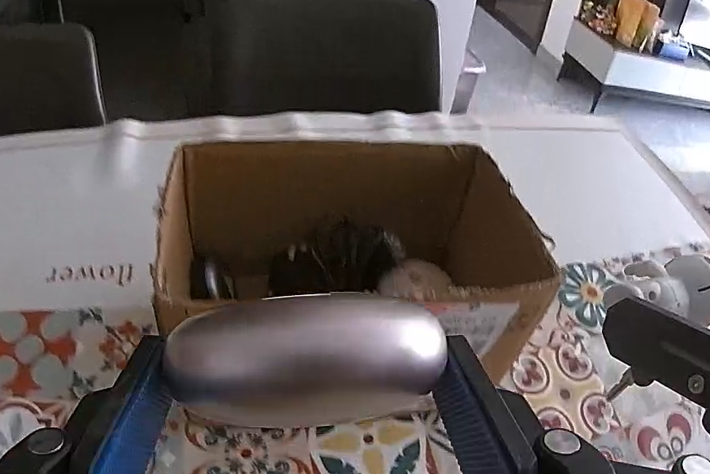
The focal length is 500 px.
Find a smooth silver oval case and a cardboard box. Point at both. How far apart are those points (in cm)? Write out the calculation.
Smooth silver oval case: pixel (337, 356), depth ≈ 9.6 cm
Cardboard box: pixel (242, 202), depth ≈ 38.4 cm
Difference in the image plane ≈ 6.6 cm
Depth difference = 38.4 - 9.6 = 28.8 cm
Total distance = sqrt(difference in the image plane^2 + depth difference^2) = sqrt(6.6^2 + 28.8^2) = 29.5 cm
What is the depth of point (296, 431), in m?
0.353
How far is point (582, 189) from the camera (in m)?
0.594
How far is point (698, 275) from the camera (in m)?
0.123
